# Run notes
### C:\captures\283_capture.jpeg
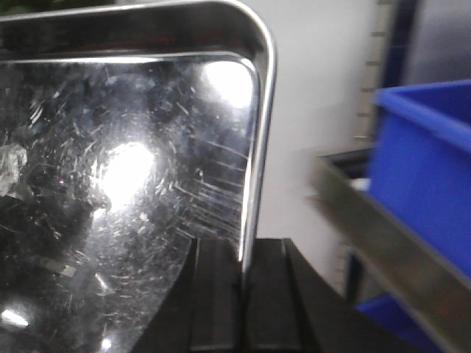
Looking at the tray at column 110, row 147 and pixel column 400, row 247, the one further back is pixel column 400, row 247.
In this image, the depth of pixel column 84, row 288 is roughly 16 centimeters.
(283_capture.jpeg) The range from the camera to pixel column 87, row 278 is 16 centimeters.
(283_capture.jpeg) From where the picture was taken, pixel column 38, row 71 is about 19 centimeters away.
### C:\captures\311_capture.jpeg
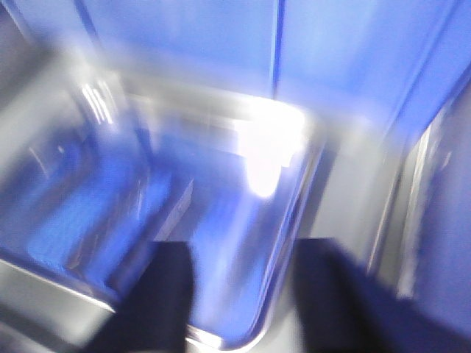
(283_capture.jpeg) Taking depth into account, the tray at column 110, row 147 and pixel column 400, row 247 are 41 centimeters apart.
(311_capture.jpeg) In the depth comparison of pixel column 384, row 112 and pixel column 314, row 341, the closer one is pixel column 314, row 341.
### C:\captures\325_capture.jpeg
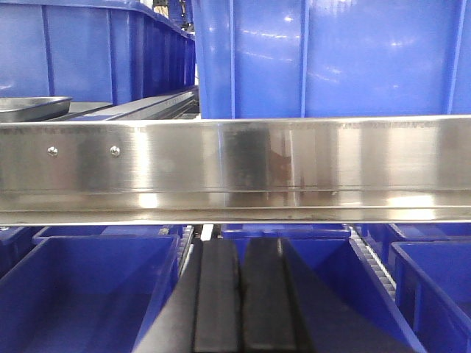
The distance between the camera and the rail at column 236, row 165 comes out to 33 centimeters.
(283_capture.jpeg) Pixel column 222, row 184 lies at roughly 15 centimeters from the camera.
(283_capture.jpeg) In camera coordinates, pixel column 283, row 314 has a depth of 8 centimeters.
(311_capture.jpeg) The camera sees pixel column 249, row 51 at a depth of 30 centimeters.
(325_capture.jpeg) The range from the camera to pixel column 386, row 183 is 33 centimeters.
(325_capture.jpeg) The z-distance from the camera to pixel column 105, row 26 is 56 centimeters.
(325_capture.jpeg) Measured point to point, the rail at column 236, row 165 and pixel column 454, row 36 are 22 centimeters apart.
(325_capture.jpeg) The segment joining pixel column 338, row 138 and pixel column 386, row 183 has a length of 6 centimeters.
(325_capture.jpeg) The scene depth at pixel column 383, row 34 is 33 centimeters.
